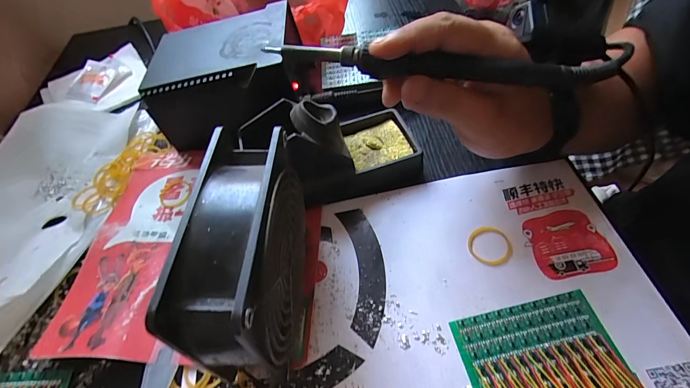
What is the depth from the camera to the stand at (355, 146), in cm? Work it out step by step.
Edges: (289, 152), (423, 153)
True size across the view ≈ 11.6 cm
Size in the image = √((423 - 289)² + (153 - 152)²) = 134 px
Focal length ≈ 350 px
Distance = focal length · true size / size in the image = 350 · 11.6 / 134 = 30.3 cm
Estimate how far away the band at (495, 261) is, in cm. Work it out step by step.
Edges: (467, 246), (512, 246)
True size across the view ≈ 3.4 cm
Size in the image = 512 - 467 = 45 px
Distance = focal length · true size / size in the image = 350 · 3.4 / 45 = 26.4 cm
